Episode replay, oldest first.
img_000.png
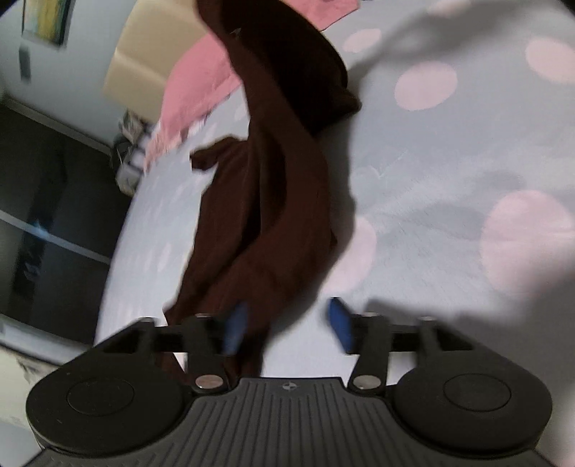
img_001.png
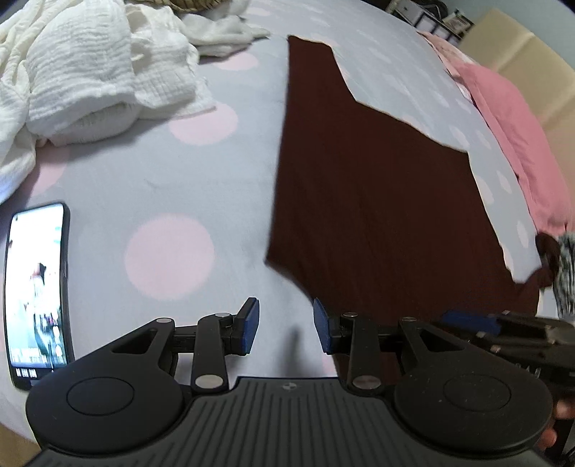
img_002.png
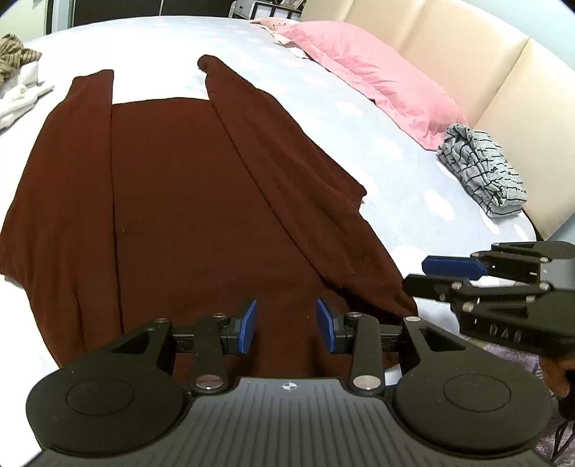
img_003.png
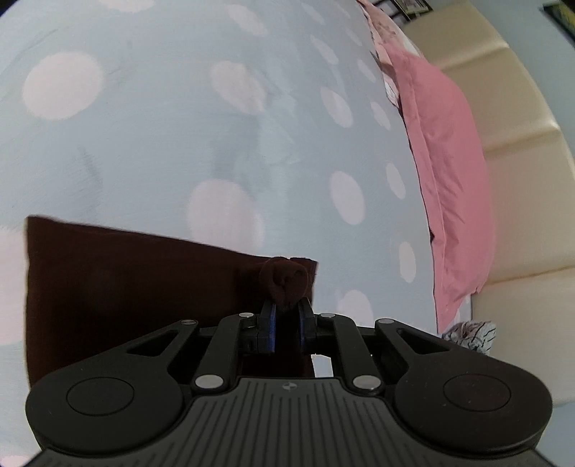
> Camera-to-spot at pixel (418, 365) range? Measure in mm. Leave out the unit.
63
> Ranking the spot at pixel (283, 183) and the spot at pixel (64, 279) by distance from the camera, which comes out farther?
spot at pixel (283, 183)
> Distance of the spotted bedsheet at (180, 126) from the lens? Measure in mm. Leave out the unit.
186
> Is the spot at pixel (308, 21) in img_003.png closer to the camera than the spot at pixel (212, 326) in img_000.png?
no
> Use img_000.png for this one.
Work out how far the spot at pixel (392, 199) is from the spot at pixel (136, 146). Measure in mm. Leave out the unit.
1719
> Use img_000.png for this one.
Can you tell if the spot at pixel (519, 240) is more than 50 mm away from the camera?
yes
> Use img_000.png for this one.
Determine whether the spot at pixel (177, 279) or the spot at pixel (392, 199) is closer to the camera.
spot at pixel (392, 199)
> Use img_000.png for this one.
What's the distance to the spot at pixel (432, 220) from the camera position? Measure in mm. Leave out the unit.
149
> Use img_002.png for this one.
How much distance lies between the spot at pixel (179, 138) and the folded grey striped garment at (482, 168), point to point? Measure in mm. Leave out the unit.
552
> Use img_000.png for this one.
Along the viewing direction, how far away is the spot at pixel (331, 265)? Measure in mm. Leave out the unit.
196
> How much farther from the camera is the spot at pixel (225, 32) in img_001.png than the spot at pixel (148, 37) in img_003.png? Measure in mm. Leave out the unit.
111
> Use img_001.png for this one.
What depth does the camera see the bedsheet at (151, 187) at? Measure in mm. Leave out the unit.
206
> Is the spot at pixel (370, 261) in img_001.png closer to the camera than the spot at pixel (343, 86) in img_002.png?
yes
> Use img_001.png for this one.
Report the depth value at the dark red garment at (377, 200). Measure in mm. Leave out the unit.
280
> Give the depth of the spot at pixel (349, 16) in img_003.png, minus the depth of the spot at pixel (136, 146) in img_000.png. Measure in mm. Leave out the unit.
-843
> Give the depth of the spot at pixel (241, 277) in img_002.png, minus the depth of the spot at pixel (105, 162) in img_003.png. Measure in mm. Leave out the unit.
71
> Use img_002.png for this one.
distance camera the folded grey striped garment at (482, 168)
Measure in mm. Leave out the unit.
434
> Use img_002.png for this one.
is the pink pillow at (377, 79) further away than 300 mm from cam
yes
